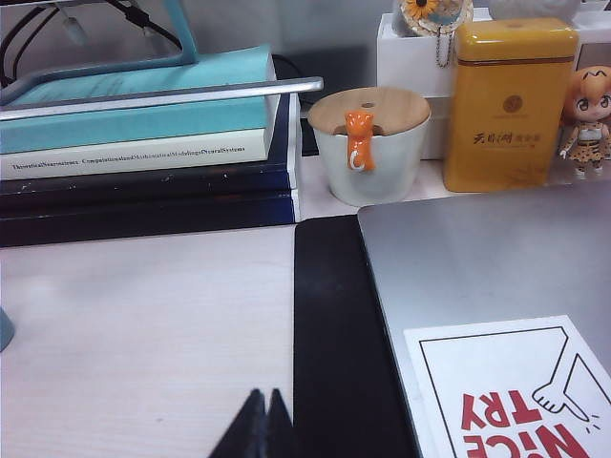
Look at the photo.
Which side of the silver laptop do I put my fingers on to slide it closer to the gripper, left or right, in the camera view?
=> right
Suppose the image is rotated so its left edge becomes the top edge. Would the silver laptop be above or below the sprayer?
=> below
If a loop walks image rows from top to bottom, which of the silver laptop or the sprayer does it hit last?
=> the sprayer
